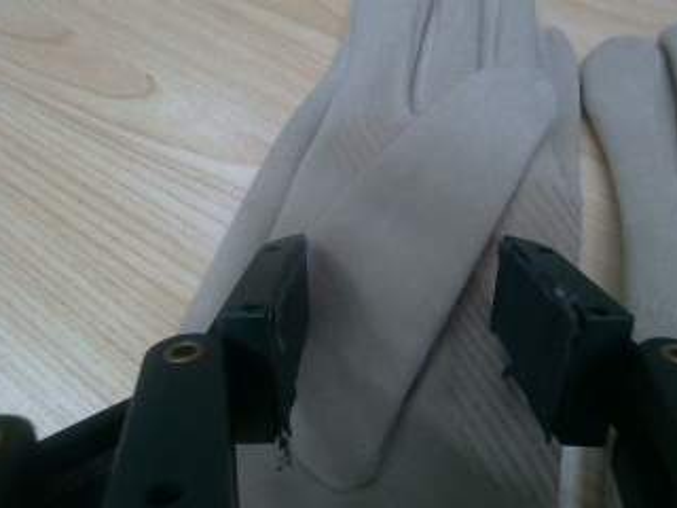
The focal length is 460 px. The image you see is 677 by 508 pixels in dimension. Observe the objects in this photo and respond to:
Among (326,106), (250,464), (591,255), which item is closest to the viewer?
(250,464)

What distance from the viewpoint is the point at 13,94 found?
149 millimetres

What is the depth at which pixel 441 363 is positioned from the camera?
92 mm

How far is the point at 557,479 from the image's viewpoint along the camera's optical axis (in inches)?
3.17

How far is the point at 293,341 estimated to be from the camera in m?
0.079

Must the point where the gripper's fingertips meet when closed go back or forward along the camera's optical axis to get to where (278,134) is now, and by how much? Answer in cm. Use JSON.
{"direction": "forward", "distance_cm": 2.7}

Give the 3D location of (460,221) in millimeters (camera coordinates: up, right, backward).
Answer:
(7, 27, -99)

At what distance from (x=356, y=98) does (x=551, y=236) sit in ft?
0.205

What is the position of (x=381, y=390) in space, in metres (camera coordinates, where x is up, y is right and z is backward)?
(-0.026, 0.008, -0.087)

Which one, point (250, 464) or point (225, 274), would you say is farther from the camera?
point (225, 274)

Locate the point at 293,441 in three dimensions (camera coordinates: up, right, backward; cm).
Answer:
(-3.5, -0.8, -8.5)

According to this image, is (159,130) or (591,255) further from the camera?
(159,130)

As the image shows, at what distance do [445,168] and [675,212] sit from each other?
5.4cm

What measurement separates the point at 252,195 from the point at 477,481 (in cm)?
8.4

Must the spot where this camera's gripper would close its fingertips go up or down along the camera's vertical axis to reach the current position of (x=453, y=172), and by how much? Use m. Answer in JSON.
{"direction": "up", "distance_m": 0.025}

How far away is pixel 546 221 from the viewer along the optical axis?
104mm

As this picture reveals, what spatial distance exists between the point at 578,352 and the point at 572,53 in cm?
11.9

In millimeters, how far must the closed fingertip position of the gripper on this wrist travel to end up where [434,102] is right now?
52

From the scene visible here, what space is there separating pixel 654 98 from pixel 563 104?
0.89 inches

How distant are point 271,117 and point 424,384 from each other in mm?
93

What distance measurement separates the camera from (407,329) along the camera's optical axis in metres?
0.092

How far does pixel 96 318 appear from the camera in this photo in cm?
11.6

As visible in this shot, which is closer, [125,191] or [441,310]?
[441,310]

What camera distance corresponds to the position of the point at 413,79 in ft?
0.445

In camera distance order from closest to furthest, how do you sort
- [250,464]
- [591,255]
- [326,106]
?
[250,464] < [591,255] < [326,106]

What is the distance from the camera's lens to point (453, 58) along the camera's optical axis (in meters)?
0.139

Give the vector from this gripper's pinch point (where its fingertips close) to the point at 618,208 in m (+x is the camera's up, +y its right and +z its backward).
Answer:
(0.018, 0.058, -0.001)
